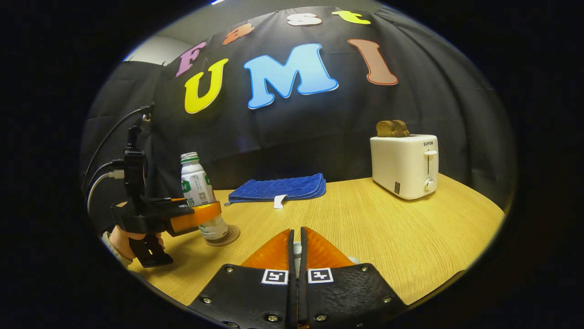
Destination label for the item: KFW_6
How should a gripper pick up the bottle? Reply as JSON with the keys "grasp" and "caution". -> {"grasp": "close the fingers around the sides of the body", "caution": "keep it upright and avoid squeezing too hard"}
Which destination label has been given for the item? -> The destination label given is KFW_6.
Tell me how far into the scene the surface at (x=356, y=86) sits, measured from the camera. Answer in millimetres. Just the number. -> 414
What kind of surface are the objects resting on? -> A light wooden tabletop.
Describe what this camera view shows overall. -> A fisheye view looks past a gripper with orange fingers toward a few household items, with a second gripper at the left beside a bottle. A folded blue cloth and a white appliance holding toasted bread are also in view. Colourful letters hang on the dark curtain behind them.
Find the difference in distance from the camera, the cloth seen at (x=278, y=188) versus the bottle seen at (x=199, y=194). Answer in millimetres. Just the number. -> 267
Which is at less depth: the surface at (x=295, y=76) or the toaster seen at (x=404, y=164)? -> toaster seen at (x=404, y=164)
